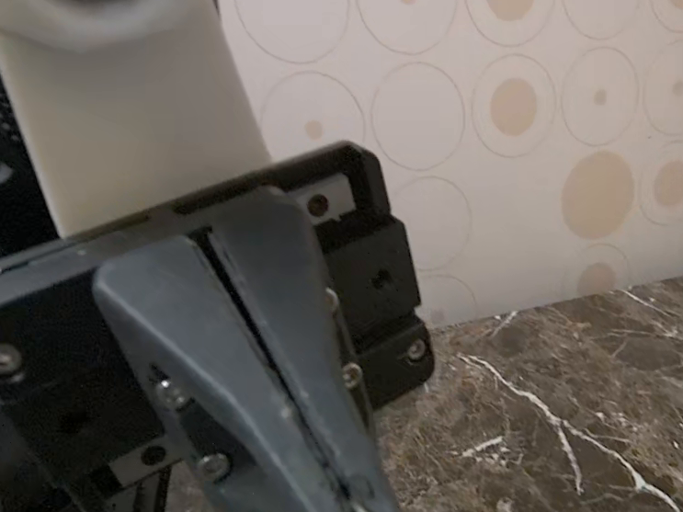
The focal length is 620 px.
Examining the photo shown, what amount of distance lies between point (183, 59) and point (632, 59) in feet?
2.304

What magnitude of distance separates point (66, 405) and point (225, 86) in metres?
0.078

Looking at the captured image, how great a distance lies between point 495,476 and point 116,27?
39.6 cm

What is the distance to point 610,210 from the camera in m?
0.753

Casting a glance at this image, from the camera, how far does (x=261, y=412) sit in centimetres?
11.4

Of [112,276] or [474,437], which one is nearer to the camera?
[112,276]

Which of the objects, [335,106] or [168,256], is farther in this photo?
[335,106]

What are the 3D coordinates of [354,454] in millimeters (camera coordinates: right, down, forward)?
(3, 32, 106)

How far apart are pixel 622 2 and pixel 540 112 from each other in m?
0.149

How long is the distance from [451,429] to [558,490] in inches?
4.57

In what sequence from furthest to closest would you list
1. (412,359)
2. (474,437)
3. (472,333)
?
(472,333) → (474,437) → (412,359)

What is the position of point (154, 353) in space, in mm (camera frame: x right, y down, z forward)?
(-34, 18, 131)

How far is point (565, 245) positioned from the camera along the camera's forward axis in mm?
758

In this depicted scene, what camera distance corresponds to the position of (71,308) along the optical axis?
0.146 m

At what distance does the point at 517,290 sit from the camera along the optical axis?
2.514 ft

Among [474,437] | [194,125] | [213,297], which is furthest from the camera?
[474,437]

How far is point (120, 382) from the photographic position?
165 millimetres

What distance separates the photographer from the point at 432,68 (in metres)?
0.686

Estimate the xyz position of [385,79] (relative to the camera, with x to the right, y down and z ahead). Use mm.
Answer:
(54, -171, 684)

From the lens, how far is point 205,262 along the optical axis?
14.0 centimetres

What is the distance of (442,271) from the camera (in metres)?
0.747

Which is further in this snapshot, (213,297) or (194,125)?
(194,125)

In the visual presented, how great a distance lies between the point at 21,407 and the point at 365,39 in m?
0.576
